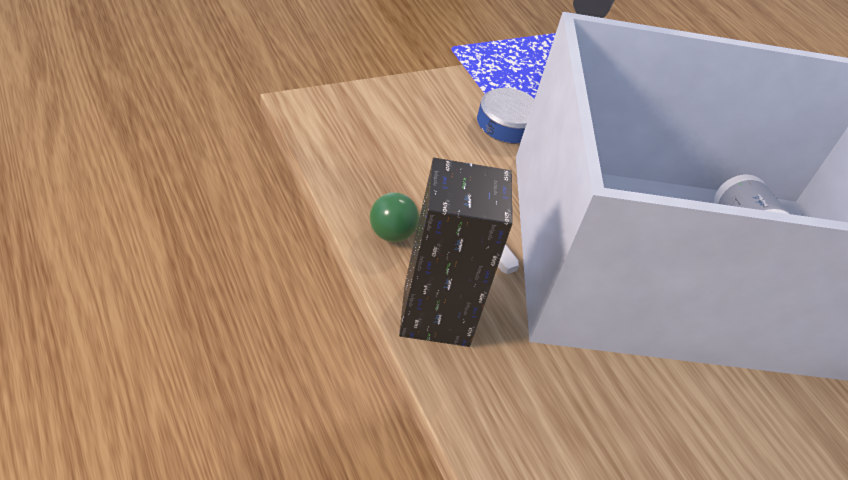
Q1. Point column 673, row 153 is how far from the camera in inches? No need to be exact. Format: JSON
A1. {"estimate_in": 41}

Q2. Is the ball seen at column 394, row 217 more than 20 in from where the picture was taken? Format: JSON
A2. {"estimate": true}

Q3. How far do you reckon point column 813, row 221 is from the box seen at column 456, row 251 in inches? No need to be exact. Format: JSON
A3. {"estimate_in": 13}

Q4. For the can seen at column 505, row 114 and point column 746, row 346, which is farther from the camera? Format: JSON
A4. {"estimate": "can seen at column 505, row 114"}

